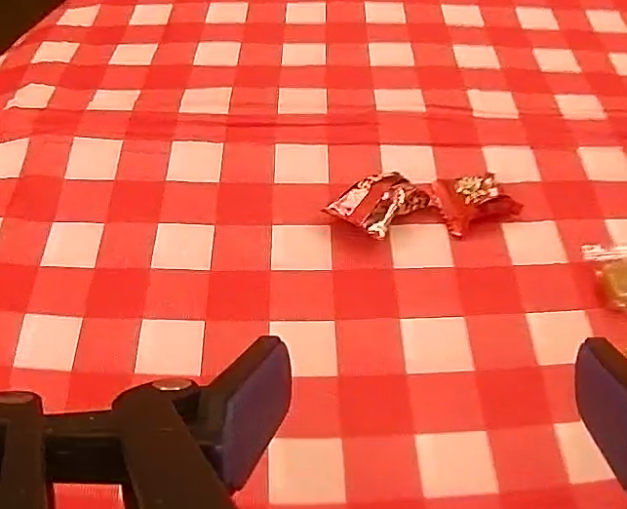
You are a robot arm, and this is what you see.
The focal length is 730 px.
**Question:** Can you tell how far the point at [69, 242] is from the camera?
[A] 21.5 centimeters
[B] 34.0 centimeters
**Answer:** B

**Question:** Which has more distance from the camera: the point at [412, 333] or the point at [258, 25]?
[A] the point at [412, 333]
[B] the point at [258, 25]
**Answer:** B

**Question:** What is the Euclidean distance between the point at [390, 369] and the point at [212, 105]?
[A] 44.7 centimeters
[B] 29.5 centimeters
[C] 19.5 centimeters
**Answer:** C

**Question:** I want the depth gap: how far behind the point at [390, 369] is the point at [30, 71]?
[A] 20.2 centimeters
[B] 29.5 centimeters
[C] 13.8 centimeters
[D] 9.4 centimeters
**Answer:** C

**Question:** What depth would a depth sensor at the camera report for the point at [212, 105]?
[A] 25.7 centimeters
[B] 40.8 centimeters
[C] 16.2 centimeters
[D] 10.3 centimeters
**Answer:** B

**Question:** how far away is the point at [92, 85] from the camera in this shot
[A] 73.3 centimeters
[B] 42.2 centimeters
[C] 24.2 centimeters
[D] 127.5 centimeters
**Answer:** B

